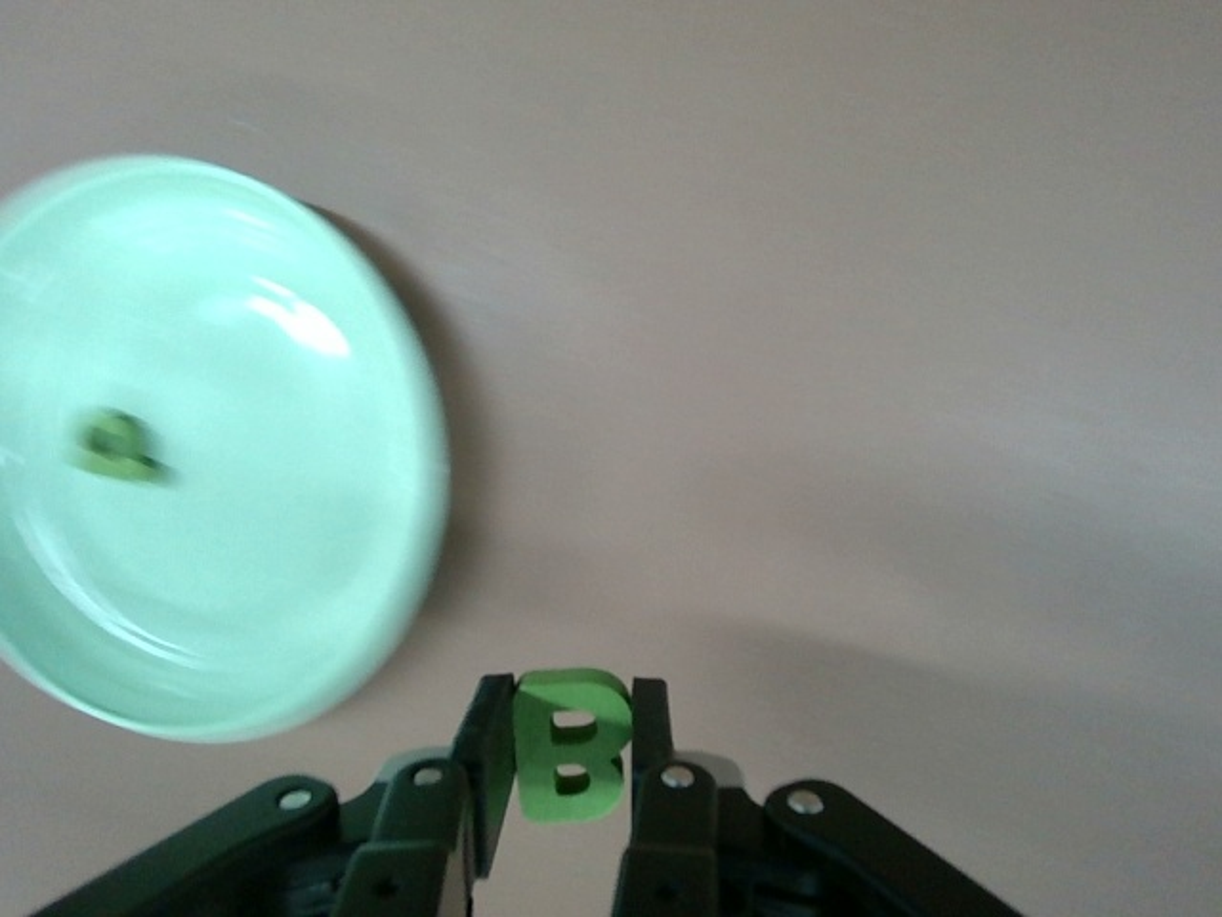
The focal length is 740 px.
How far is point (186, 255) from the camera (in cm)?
26.1
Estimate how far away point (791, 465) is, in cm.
24.6
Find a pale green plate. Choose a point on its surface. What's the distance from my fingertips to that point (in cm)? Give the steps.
Where the fingertips would meet: pixel (570, 746), depth ≈ 16.4 cm
Pale green plate: pixel (222, 438), depth ≈ 26.9 cm
Forward = object depth - fingertip depth = 26.9 - 16.4 = 10.5 cm
Right of the fingertips ≈ -13.4 cm
Down from the fingertips ≈ -7.3 cm
Total distance = sqrt(forward^2 + right^2 + down^2) = sqrt(10.5^2 + (-13.4)^2 + (-7.3)^2) = 18.5 cm
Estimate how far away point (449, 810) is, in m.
0.108
